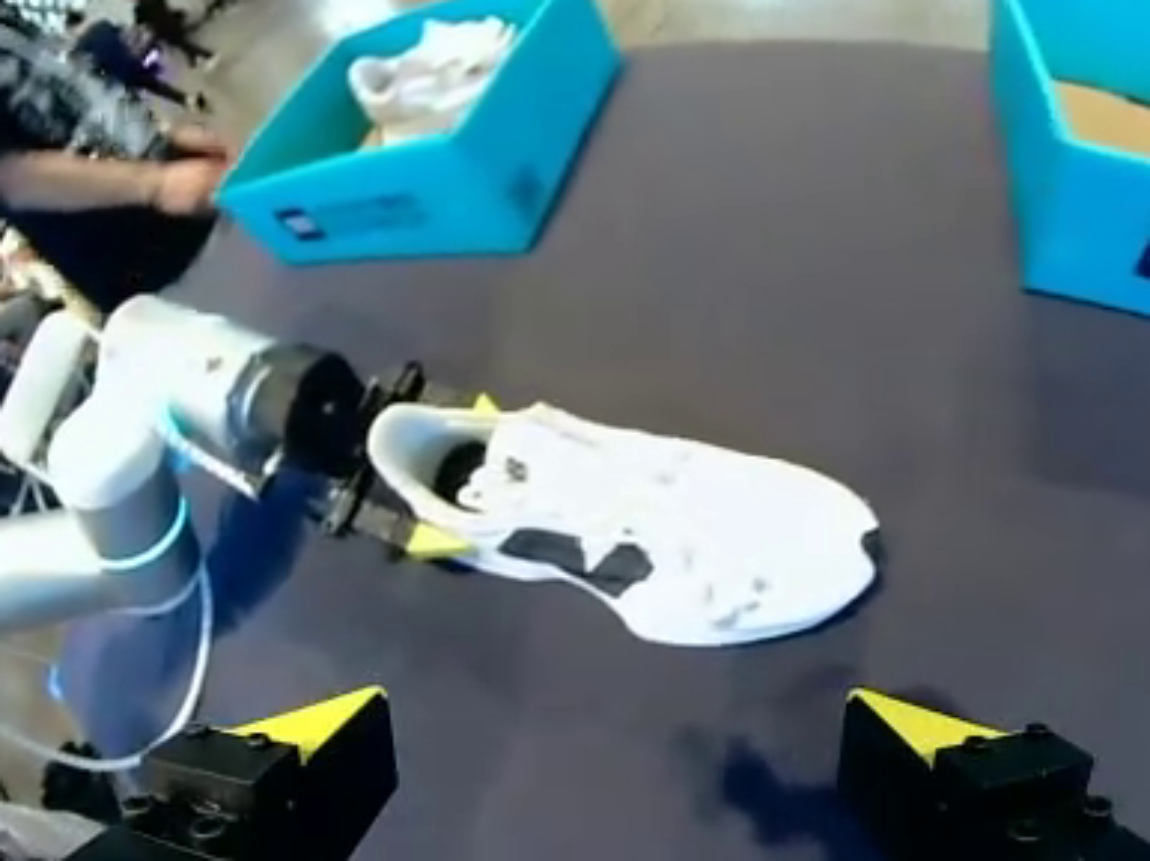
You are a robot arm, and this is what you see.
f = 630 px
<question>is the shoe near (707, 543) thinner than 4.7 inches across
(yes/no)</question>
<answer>Yes</answer>
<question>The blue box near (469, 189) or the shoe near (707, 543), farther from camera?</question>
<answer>blue box</answer>
